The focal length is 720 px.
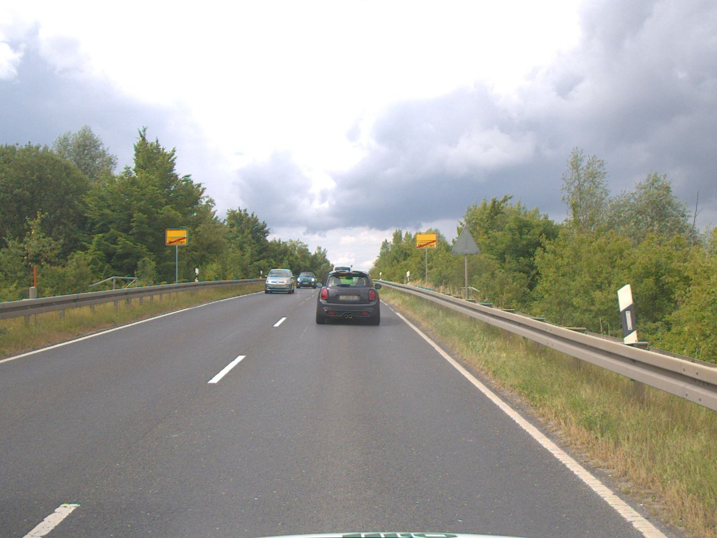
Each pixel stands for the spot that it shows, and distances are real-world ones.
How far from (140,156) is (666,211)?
29746 mm

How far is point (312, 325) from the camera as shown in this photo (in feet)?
62.8

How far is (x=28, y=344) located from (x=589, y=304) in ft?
33.9

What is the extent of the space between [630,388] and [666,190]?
26.1 meters

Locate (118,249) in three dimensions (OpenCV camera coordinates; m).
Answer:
(-12.30, -0.94, 37.11)

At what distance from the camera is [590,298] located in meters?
13.3

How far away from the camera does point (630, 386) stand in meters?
7.73

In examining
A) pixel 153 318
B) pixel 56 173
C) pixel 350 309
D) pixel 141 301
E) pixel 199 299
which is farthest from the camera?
pixel 56 173

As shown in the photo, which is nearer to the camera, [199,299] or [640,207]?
[199,299]

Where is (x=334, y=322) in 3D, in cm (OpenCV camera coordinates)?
(-65, 140, 2005)

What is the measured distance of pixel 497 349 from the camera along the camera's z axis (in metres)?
12.2

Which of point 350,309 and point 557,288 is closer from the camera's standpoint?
point 557,288

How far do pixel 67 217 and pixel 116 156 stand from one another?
1667 cm

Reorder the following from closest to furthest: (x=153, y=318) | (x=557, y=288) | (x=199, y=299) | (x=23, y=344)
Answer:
(x=23, y=344), (x=557, y=288), (x=153, y=318), (x=199, y=299)

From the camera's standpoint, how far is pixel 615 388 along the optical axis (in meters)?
8.06

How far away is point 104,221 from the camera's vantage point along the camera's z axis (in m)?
40.1

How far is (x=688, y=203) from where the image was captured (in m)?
31.0

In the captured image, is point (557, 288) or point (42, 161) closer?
point (557, 288)

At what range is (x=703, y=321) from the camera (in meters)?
9.33

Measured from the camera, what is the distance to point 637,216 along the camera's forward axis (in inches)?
1216

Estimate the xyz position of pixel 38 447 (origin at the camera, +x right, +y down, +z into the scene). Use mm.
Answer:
(-2717, 1442, 6172)

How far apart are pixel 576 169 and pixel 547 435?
30.7 m

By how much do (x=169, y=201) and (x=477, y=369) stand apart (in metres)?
31.5
